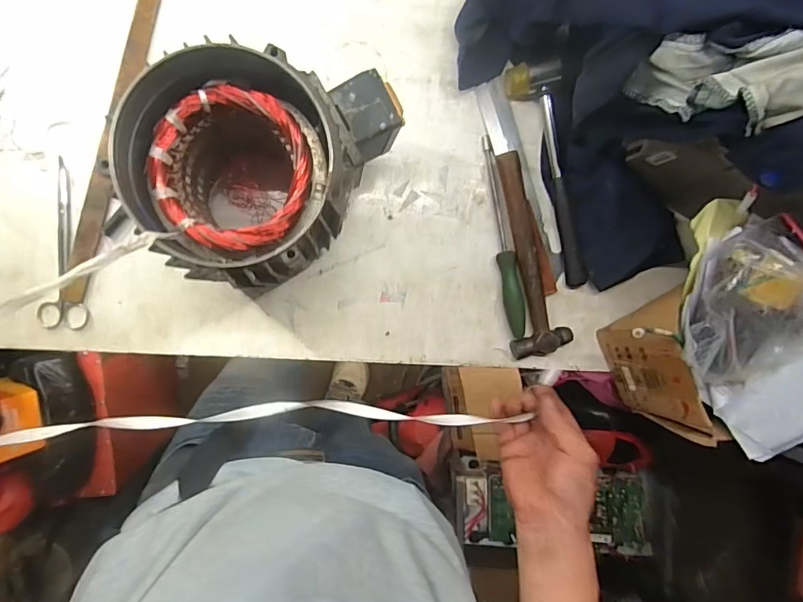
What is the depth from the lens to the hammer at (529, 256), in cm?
56.0
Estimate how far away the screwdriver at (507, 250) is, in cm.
56.0
